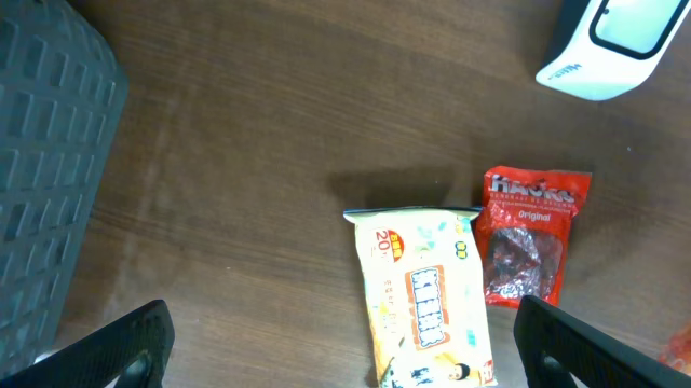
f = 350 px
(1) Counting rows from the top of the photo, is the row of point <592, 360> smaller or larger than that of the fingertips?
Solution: larger
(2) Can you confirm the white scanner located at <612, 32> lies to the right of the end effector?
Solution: yes
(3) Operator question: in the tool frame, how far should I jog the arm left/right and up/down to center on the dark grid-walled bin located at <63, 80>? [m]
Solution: 0.193 left / 0.038 up
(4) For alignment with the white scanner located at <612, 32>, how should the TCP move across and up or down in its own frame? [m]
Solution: 0.249 right / 0.066 up
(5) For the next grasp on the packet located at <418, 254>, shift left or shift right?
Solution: right
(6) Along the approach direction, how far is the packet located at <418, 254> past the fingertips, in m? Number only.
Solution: 0.211
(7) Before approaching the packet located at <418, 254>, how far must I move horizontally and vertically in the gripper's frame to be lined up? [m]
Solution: 0.071 right / 0.131 down
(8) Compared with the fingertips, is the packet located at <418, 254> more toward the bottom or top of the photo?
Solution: top
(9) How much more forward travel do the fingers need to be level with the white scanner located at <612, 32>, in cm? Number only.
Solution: 28.8
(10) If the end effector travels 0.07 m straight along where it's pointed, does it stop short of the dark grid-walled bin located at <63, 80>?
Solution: yes
